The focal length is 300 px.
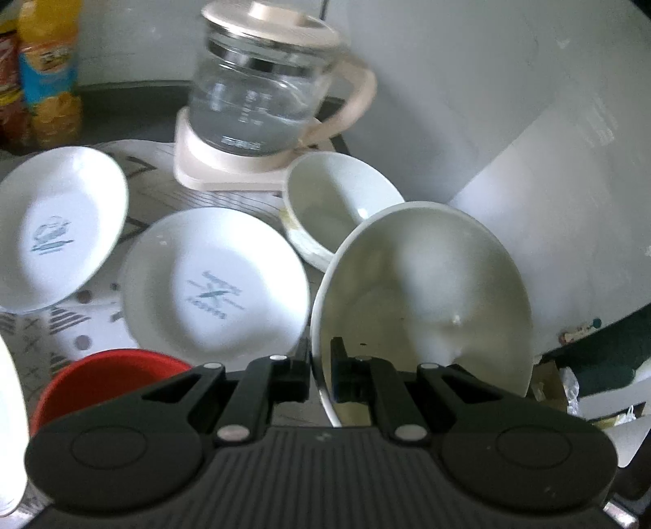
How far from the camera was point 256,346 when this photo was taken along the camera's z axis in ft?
0.890

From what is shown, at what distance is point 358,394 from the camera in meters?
0.102

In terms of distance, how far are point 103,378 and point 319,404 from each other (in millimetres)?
191

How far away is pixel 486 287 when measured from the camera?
0.187 m

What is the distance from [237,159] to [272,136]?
0.047 m

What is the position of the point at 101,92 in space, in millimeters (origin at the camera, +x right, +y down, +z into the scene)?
(-306, -250, 281)

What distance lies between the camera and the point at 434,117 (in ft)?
1.816

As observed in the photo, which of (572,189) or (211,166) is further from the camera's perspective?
(572,189)

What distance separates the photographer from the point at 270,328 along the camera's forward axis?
28.3 centimetres

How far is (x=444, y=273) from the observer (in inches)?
7.75

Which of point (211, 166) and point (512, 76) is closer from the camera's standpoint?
point (211, 166)

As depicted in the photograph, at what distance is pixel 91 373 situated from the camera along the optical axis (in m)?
0.148

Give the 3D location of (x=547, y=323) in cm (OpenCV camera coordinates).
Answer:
(61.2, 13.6, 65.0)

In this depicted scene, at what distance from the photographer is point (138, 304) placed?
0.771ft

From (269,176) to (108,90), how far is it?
27.9cm

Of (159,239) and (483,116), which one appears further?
(483,116)

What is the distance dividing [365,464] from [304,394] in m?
0.055

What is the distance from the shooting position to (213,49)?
8.31 inches

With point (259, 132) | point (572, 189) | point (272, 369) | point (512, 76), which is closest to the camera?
point (272, 369)

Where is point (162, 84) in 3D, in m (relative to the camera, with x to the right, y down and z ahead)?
(-0.226, -0.266, 0.324)

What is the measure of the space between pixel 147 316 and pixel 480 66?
0.668 m

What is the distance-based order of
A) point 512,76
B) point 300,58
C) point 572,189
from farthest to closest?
point 572,189 > point 512,76 > point 300,58

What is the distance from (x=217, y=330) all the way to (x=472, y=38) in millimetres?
599
